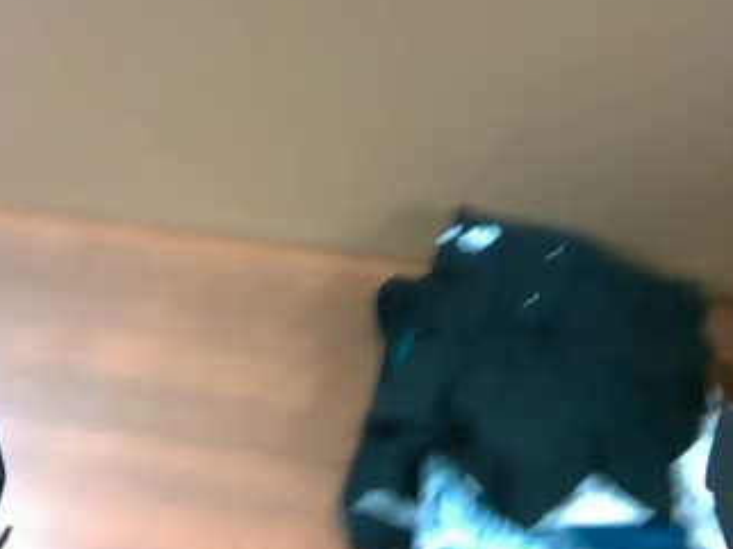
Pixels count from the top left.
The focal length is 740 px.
Prompt: which way to nudge the arm for the dark cloth located at x=542, y=381, left or right
Response: Right.

Prompt: how far ahead along the gripper direction is the dark cloth located at x=542, y=381
I need it in m.
Response: 0.322 m.

